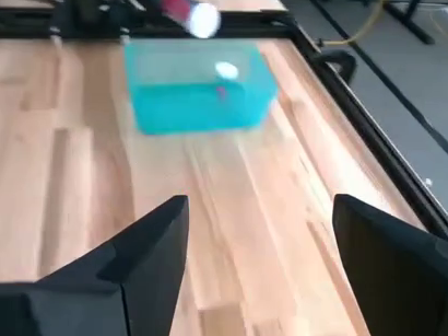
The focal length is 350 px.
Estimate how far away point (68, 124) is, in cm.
42.9
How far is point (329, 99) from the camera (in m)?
0.549
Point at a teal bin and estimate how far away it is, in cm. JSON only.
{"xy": [198, 87], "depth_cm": 42.1}
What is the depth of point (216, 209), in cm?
37.4
